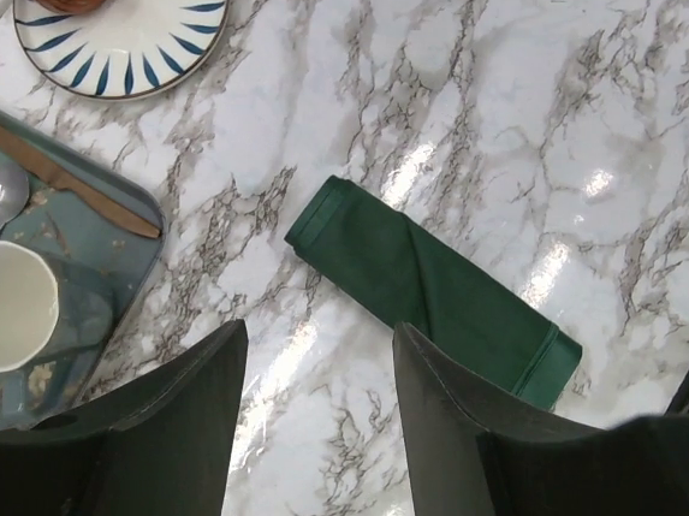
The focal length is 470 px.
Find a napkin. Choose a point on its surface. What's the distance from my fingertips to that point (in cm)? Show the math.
Where the fingertips would meet: at (314, 333), depth ≈ 14.9 cm
Napkin: at (395, 268), depth ≈ 38.6 cm
Forward = object depth − fingertip depth = 38.6 − 14.9 = 23.7 cm
Right of the fingertips ≈ 5.5 cm
Down from the fingertips ≈ -2.3 cm
Total distance = √(forward² + right² + down²) = √(23.7² + 5.5² + (-2.3)²) = 24.4 cm
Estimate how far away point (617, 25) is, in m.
0.427
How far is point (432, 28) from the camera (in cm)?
43.3
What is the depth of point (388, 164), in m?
0.419
